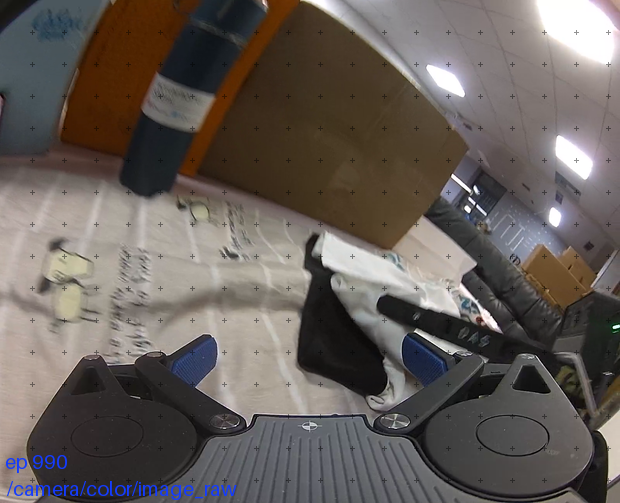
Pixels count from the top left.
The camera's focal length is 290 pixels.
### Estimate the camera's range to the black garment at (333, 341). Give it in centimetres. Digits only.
22.8

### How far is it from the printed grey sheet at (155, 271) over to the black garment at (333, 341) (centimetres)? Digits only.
14.5

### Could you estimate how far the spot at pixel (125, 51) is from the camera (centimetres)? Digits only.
19.4

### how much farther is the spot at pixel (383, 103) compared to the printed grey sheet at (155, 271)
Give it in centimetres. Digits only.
21.0

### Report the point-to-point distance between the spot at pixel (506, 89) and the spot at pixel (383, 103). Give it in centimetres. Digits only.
362.7

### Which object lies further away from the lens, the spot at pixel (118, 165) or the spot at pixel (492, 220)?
spot at pixel (492, 220)

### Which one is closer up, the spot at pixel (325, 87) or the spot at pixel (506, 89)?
spot at pixel (325, 87)

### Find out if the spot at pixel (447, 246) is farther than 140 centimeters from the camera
No

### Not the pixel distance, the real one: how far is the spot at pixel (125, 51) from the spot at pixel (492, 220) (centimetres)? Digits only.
663.1

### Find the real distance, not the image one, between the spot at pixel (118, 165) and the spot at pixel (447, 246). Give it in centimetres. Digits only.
66.3

